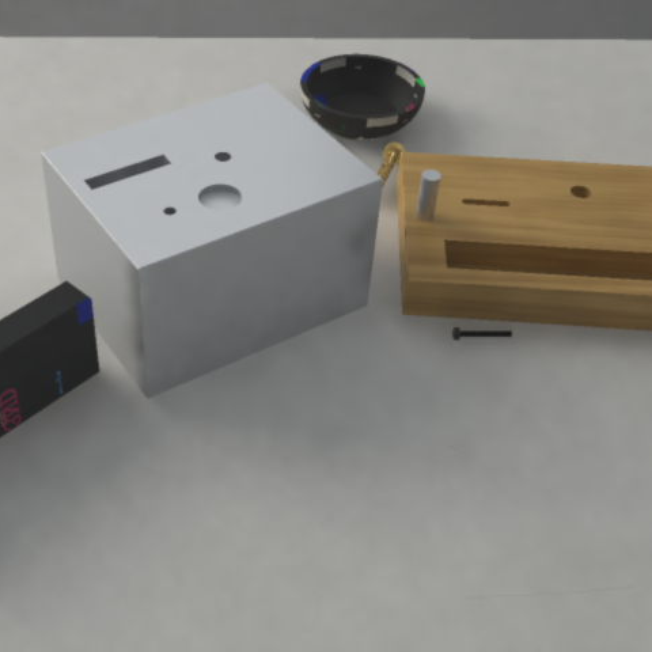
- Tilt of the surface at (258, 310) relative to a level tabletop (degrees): 90 degrees
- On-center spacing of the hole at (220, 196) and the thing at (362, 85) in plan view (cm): 19.0 centimetres
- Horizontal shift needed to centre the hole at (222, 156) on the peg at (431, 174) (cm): 9.9 centimetres
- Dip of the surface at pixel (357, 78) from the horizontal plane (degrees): 59 degrees
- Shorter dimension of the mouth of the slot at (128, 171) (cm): 0.8 centimetres
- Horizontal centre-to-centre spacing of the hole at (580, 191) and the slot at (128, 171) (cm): 22.3 centimetres
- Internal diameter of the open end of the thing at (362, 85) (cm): 6.3 centimetres
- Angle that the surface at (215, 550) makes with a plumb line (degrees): 90 degrees
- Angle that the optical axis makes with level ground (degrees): 43 degrees
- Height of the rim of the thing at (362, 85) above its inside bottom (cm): 1.9 centimetres
